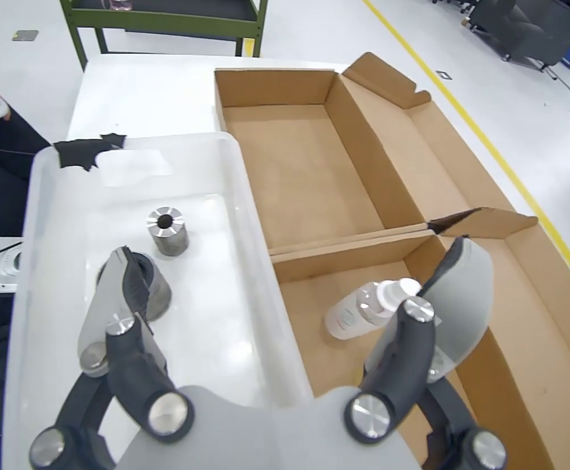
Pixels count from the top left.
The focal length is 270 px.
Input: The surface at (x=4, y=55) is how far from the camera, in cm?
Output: 126.5 cm
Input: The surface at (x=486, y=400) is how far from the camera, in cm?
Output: 27.5 cm
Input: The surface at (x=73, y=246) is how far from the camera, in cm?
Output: 29.3 cm
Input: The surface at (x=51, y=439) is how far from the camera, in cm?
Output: 6.3 cm
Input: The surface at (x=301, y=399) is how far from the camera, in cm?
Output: 19.0 cm
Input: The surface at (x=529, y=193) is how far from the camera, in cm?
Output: 143.4 cm
